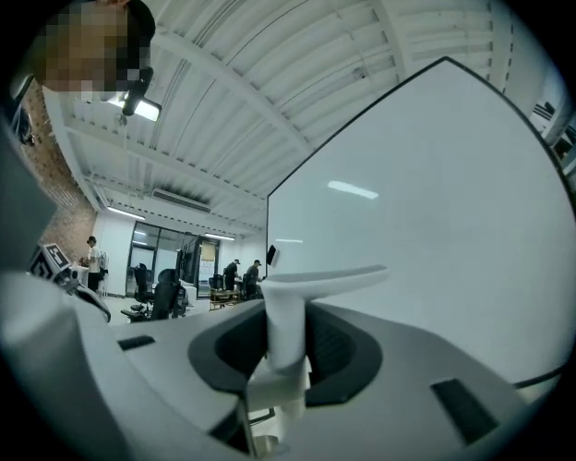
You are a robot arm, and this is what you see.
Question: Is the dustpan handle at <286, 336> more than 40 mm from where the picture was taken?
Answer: yep

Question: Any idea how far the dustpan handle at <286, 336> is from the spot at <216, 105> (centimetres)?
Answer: 204.5 cm

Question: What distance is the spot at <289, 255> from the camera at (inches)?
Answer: 26.4 in

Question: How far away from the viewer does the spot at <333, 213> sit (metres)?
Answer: 0.486 m

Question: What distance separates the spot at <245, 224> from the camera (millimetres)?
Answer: 4810 mm

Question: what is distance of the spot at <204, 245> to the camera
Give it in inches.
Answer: 181.0 in

